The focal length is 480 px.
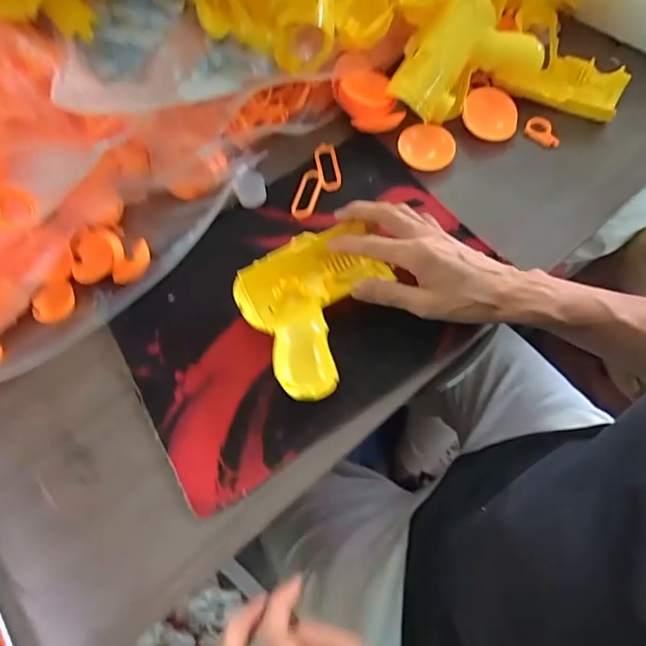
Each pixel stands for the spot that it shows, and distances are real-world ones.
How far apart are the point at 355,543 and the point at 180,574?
0.654ft

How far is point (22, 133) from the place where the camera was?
1.230ft

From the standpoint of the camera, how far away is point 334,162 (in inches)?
18.75

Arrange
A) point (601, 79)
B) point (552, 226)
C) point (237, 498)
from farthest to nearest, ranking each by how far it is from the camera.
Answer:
point (601, 79) > point (552, 226) > point (237, 498)

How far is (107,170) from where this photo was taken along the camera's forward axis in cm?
41.3

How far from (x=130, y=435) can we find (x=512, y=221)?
37.5 cm

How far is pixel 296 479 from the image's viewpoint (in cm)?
35.3

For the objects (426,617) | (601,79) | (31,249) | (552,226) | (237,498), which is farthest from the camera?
(601,79)

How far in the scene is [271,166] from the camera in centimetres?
47.4

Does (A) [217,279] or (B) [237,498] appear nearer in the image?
(B) [237,498]

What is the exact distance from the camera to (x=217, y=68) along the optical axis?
44.6 cm

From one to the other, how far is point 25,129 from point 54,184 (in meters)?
0.046

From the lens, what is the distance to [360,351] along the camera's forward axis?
0.408 metres

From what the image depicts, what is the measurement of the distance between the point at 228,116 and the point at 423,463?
65.8 centimetres

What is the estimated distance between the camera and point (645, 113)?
1.584ft

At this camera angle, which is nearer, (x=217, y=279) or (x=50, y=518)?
(x=50, y=518)

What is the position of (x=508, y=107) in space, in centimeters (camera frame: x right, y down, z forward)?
(18.4, -21.4, 47.3)

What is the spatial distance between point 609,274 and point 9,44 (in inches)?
27.37

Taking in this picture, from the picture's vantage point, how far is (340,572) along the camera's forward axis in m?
0.454

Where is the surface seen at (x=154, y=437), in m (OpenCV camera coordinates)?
(-0.130, 0.088, 0.368)

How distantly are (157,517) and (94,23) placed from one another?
16.03 inches

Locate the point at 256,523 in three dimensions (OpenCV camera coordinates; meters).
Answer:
(-0.048, 0.145, 0.345)

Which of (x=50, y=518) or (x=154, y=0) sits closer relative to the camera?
(x=50, y=518)
